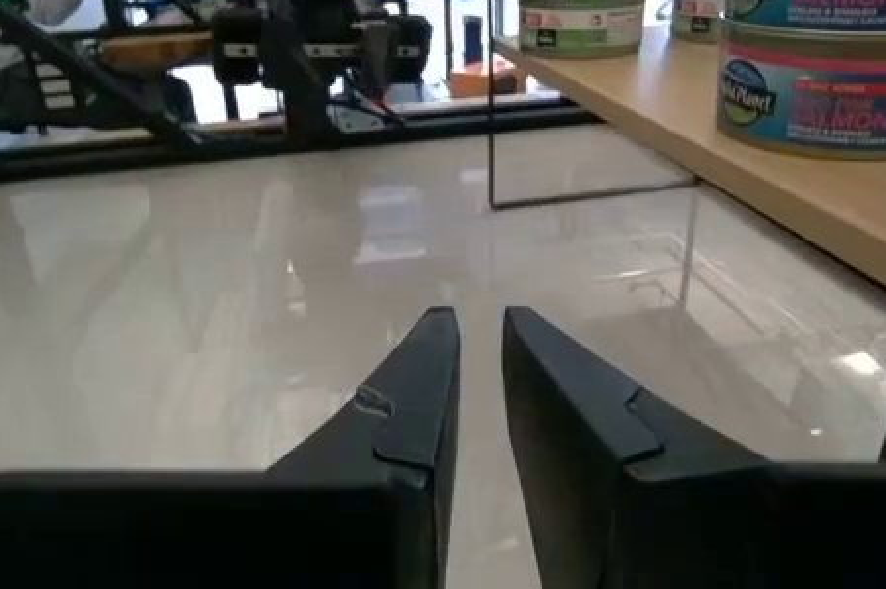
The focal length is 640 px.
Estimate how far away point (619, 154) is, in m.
0.680
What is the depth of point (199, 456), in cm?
31.2
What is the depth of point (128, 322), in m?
0.424
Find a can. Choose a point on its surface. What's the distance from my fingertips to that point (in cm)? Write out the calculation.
Where the fingertips would meet: at (492, 344), depth ≈ 10.9 cm
Can: at (830, 95), depth ≈ 21.8 cm
Ahead = object depth − fingertip depth = 21.8 − 10.9 = 10.9 cm
Right of the fingertips ≈ 12.7 cm
Down from the fingertips ≈ -6.7 cm
Distance = √(ahead² + right² + down²) = √(10.9² + 12.7² + (-6.7)²) = 18.0 cm
